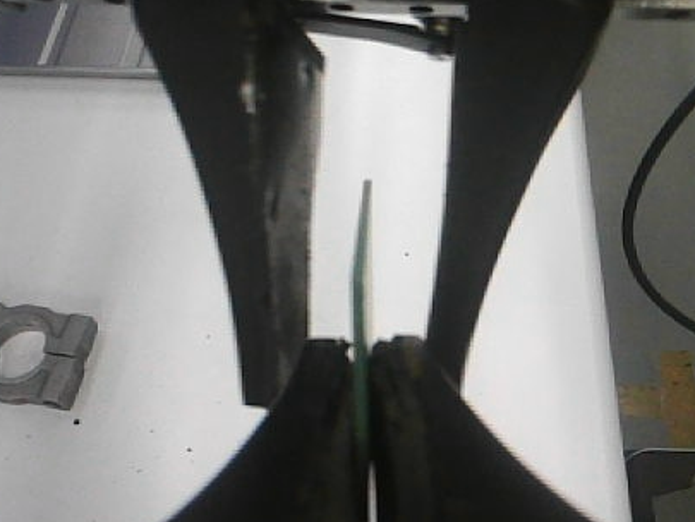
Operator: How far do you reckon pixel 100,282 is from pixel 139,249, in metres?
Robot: 0.022 metres
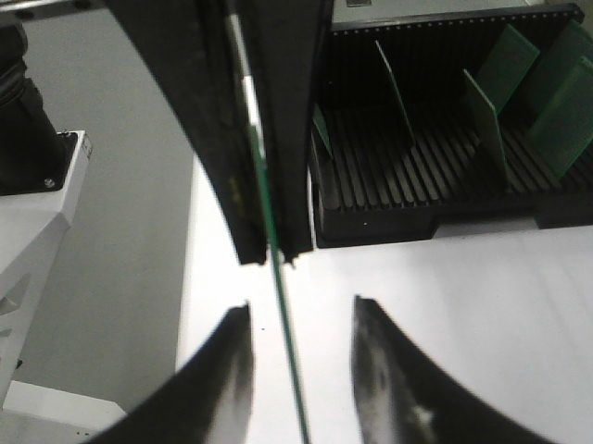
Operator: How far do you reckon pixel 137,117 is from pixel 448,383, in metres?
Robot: 1.711 metres
